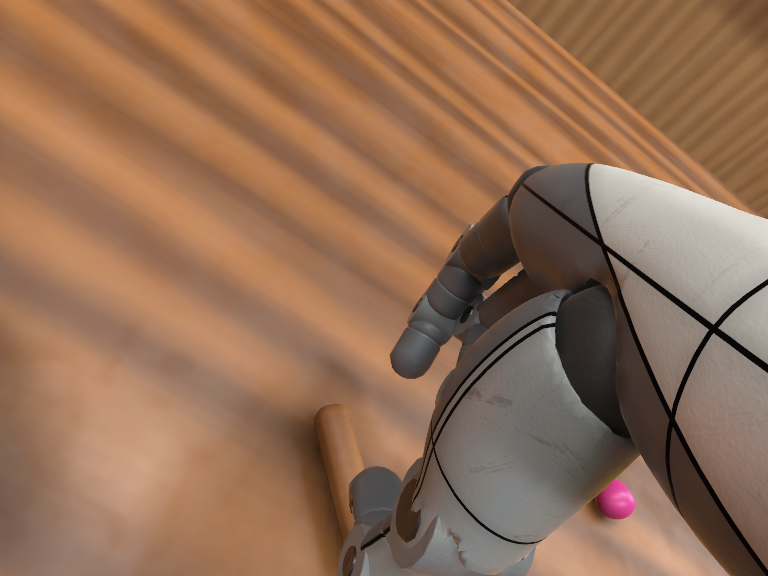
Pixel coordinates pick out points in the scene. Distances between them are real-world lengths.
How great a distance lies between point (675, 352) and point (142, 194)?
21.2 cm

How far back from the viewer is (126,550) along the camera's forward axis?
6.24 inches

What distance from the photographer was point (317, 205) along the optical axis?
0.896 ft

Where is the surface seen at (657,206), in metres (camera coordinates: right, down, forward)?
(0.044, -0.013, 0.087)

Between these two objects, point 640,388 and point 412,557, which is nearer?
point 640,388

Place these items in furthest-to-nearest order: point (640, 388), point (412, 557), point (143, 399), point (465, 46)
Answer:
point (465, 46) > point (143, 399) > point (412, 557) > point (640, 388)

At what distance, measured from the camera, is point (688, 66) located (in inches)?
48.78

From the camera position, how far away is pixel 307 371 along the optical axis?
0.221 metres

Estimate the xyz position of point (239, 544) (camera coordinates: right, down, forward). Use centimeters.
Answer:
(-4.7, 8.3, 17.5)

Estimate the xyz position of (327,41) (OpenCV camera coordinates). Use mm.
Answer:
(-37, -161, 356)

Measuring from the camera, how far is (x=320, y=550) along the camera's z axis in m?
0.188

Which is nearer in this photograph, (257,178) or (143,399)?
(143,399)

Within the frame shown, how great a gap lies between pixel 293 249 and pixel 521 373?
179mm

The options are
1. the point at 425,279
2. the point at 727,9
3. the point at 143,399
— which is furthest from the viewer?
the point at 727,9

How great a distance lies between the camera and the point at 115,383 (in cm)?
18.0

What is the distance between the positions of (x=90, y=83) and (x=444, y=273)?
7.04 inches

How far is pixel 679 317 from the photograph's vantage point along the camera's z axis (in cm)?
6.7

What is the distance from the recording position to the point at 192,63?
0.913 feet

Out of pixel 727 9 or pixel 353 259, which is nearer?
pixel 353 259

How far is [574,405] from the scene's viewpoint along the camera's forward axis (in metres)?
0.081

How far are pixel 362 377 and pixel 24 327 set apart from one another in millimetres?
124

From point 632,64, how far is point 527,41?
0.877 meters
